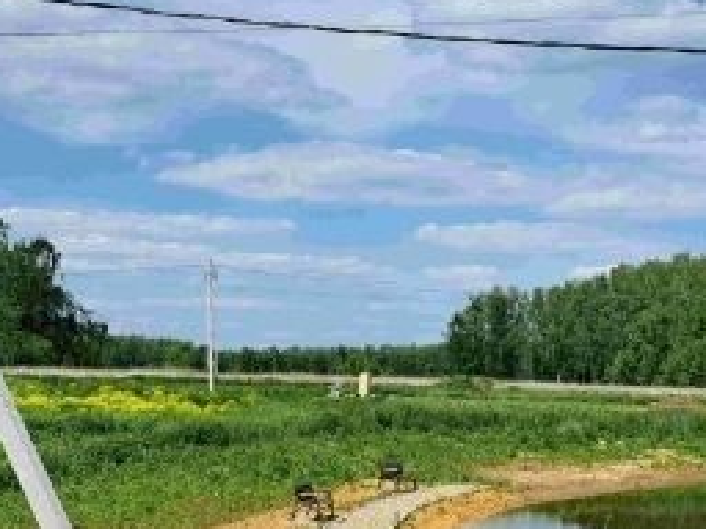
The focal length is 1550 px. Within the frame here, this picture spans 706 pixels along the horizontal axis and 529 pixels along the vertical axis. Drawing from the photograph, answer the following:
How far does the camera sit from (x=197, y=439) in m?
39.9

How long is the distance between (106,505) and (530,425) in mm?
24491

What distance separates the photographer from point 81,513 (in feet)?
87.0

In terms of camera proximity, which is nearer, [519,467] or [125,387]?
[519,467]

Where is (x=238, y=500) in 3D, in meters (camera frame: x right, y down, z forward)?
(-2.13, 4.41, 29.16)

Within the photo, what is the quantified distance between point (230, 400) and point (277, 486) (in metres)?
25.9

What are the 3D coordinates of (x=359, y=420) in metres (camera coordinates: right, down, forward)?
(0.23, 4.77, 47.49)

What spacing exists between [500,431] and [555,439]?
2.51m

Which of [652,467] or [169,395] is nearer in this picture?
[652,467]

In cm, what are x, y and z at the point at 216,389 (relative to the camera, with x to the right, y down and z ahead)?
(-589, 544, 6754)

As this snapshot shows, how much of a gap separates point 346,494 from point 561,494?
739 cm

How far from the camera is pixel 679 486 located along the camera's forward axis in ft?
131

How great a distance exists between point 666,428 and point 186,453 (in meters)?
20.5

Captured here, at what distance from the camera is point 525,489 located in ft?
119

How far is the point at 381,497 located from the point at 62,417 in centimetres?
1433

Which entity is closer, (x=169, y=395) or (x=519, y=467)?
(x=519, y=467)

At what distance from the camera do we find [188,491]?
2999 centimetres

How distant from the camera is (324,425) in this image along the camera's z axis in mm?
45821

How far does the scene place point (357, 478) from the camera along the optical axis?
1352 inches

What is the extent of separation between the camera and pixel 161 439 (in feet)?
126

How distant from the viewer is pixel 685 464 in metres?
43.7
